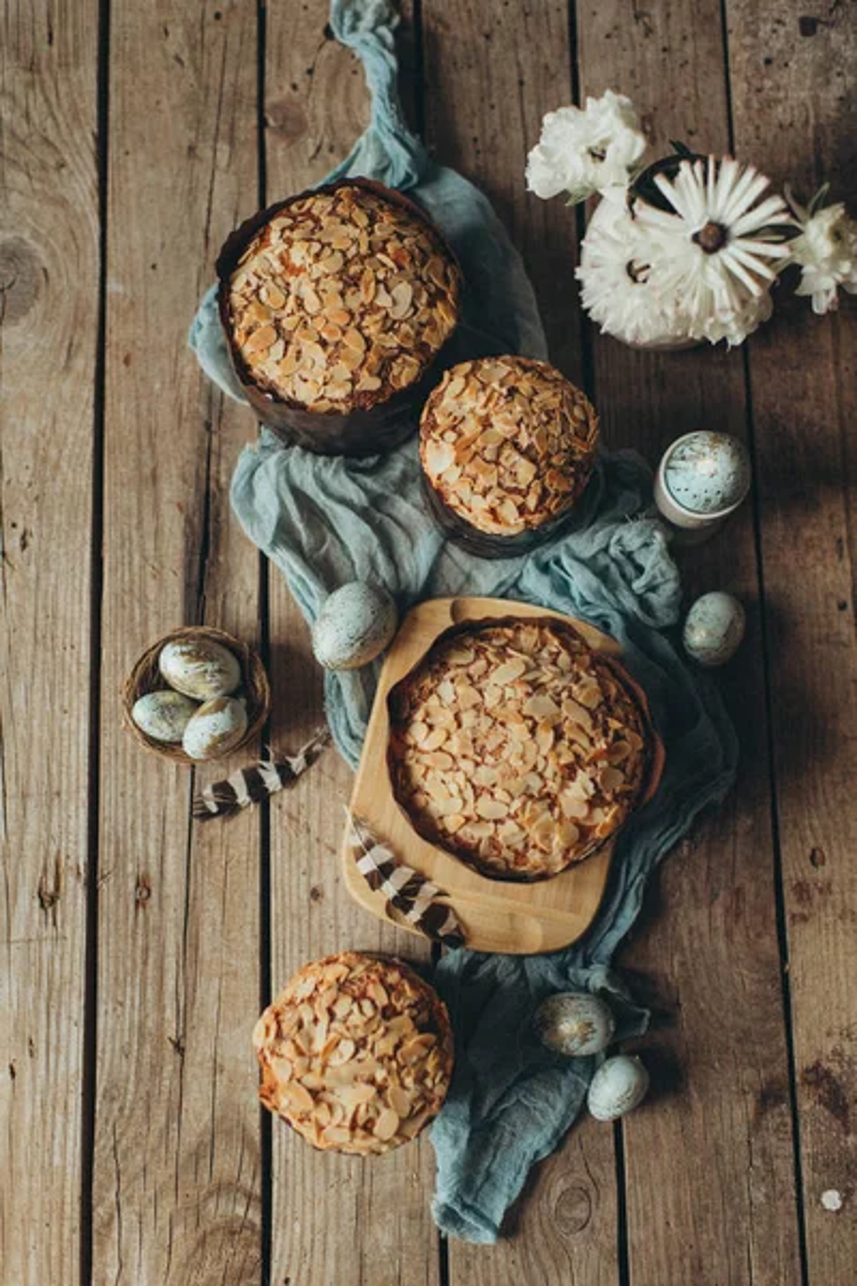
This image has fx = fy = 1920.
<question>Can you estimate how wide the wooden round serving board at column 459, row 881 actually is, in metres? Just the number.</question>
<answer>0.204</answer>
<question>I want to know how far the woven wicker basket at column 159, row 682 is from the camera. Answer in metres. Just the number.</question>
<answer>1.187</answer>
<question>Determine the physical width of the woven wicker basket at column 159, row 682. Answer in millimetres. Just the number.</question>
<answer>90</answer>
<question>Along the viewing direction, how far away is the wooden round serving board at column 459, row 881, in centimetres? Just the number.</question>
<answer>116.2</answer>
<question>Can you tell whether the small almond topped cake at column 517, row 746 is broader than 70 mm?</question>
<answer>yes</answer>
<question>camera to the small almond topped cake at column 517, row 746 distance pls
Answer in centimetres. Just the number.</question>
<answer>111.1</answer>
